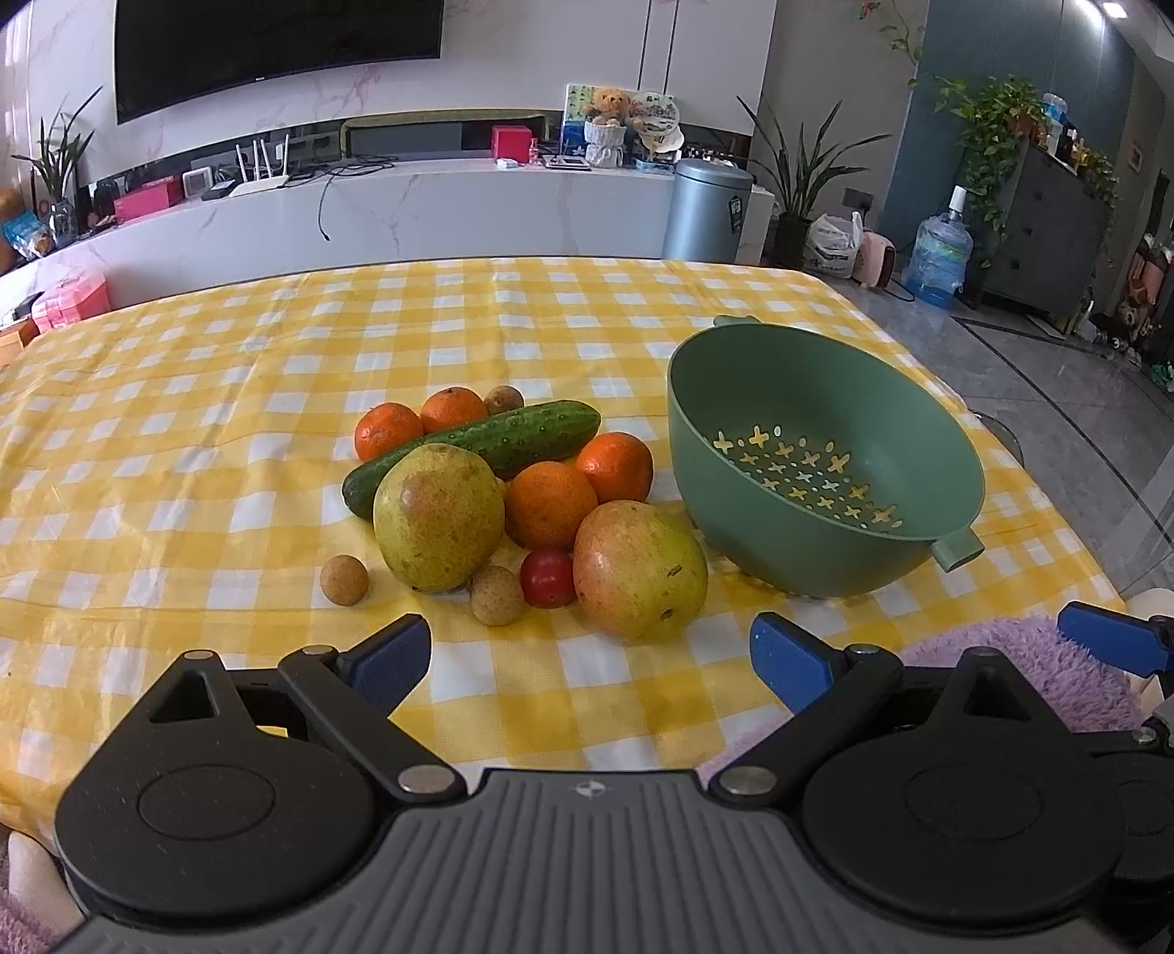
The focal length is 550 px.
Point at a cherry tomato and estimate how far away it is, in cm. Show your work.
Pixel: (547, 577)
Edges: (544, 550), (549, 608)
Span in the image = √((549 − 544)² + (608 − 550)²) = 58 px
True span ≈ 2.8 cm
Distance = focal length × true span ÷ span in the image = 550 × 2.8 ÷ 58 = 26.6 cm
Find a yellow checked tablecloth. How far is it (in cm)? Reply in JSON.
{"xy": [219, 410], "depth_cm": 35.4}
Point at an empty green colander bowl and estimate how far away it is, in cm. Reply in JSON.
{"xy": [821, 456], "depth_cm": 37.6}
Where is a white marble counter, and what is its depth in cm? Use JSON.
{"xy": [439, 205], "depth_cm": 151.7}
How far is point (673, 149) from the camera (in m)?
1.669
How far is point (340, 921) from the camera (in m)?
0.035
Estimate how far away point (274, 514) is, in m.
0.286
